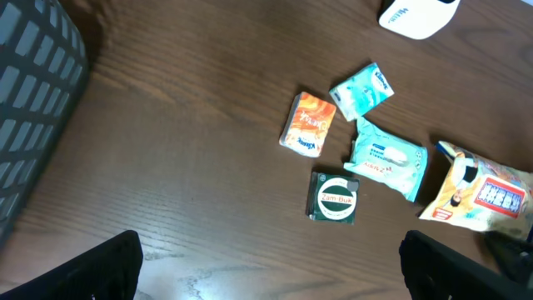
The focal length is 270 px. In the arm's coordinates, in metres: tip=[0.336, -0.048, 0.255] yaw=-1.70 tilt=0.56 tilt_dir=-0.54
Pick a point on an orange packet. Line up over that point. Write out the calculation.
Orange packet: at (311, 115)
Going straight down, the gripper lands at: (218, 187)
Offset right in the picture ≈ 0.116 m
Offset up in the picture ≈ 0.094 m
Picture right, in the arm's axes = (cos(yaw), sin(yaw)) = (cos(-1.70), sin(-1.70)) = (-0.129, -0.992)
Picture up, in the arm's axes = (-sin(yaw), cos(yaw)) = (0.992, -0.129)
Move = offset right × picture right + offset up × picture up = 0.116 × (-0.129, -0.992) + 0.094 × (0.992, -0.129) = (0.078, -0.127) m
New position = tip + move = (0.336, -0.048) + (0.078, -0.127) = (0.414, -0.175) m
Length of the move = √(0.078² + (-0.127)²) = 0.149 m
Lined up before the move (within 0.02 m)? 0.149 ≥ 0.02, so no
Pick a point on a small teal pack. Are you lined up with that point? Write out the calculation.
Small teal pack: at (360, 94)
Going straight down, the gripper lands at: (218, 187)
Offset right in the picture ≈ 0.184 m
Offset up in the picture ≈ 0.126 m
Picture right, in the arm's axes = (cos(yaw), sin(yaw)) = (cos(-1.70), sin(-1.70)) = (-0.129, -0.992)
Picture up, in the arm's axes = (-sin(yaw), cos(yaw)) = (0.992, -0.129)
Move = offset right × picture right + offset up × picture up = 0.184 × (-0.129, -0.992) + 0.126 × (0.992, -0.129) = (0.101, -0.199) m
New position = tip + move = (0.336, -0.048) + (0.101, -0.199) = (0.437, -0.247) m
Length of the move = √(0.101² + (-0.199)²) = 0.223 m
Lined up (within 0.02 m)? 0.223 ≥ 0.02, so no
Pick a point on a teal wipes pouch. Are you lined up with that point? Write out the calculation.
Teal wipes pouch: at (389, 161)
Going straight down, the gripper lands at: (218, 187)
Offset right in the picture ≈ 0.227 m
Offset up in the picture ≈ 0.036 m
Picture right, in the arm's axes = (cos(yaw), sin(yaw)) = (cos(-1.70), sin(-1.70)) = (-0.129, -0.992)
Picture up, in the arm's axes = (-sin(yaw), cos(yaw)) = (0.992, -0.129)
Move = offset right × picture right + offset up × picture up = 0.227 × (-0.129, -0.992) + 0.036 × (0.992, -0.129) = (0.006, -0.230) m
New position = tip + move = (0.336, -0.048) + (0.006, -0.230) = (0.342, -0.278) m
Length of the move = √(0.006² + (-0.230)²) = 0.230 m
Lined up (within 0.02 m)? 0.230 ≥ 0.02, so no
